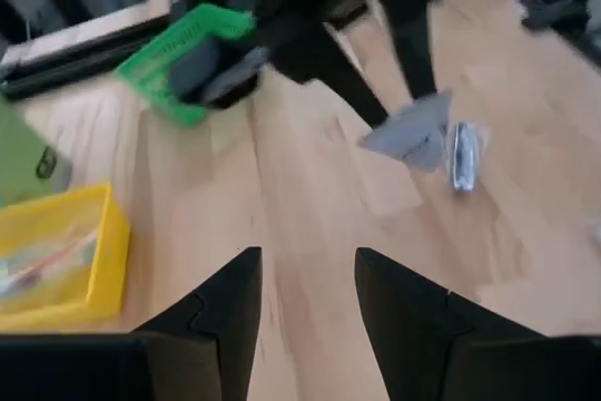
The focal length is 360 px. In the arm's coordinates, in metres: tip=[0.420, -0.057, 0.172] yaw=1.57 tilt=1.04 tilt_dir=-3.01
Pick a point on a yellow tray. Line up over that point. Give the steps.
Yellow tray: at (82, 204)
Where the gripper would land: (350, 389)
Gap right in the picture ≈ -0.223 m
Gap up in the picture ≈ 0.156 m
Picture right, in the arm's axes = (cos(yaw), sin(yaw)) = (cos(1.57), sin(1.57)) = (0.001, 1.000)
Picture up, in the arm's axes = (-sin(yaw), cos(yaw)) = (-1.000, 0.001)
Move = gap right × picture right + gap up × picture up = -0.223 × (0.001, 1.000) + 0.156 × (-1.000, 0.001) = (-0.156, -0.223) m
New position = tip + move = (0.420, -0.057) + (-0.156, -0.223) = (0.264, -0.280) m
Length of the move = √((-0.156)² + (-0.223)²) = 0.272 m
Already lined up (within 0.02 m)? 0.272 ≥ 0.02, so no
